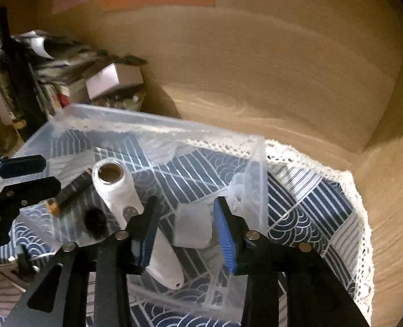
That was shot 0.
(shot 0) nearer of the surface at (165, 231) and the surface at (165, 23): The surface at (165, 231).
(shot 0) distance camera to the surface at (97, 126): 23.1 cm.
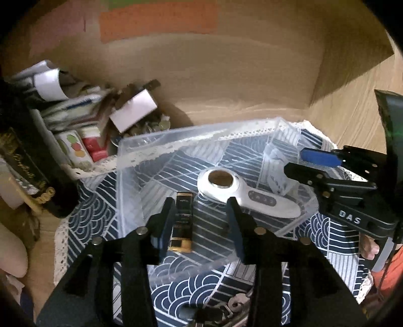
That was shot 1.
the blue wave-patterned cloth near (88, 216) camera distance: 16.3 cm.
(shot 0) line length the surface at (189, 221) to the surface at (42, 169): 16.2 cm.
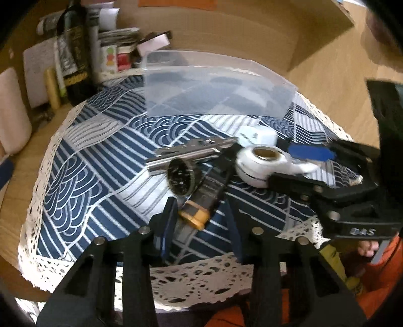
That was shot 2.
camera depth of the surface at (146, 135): 17.3 cm.
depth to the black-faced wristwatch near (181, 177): 12.7 cm.
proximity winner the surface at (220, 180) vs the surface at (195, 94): The surface at (220, 180).
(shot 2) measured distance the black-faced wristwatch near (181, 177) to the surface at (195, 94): 11.9 cm.
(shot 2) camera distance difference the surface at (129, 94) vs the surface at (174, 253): 13.5 cm.
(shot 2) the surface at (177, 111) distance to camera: 20.1 cm.
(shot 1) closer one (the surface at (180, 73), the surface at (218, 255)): The surface at (218, 255).
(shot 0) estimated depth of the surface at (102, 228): 15.5 cm.
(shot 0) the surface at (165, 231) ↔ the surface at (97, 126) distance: 18.5 cm.
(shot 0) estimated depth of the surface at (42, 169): 12.3 cm.
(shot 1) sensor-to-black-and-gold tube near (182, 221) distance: 16.9 cm.
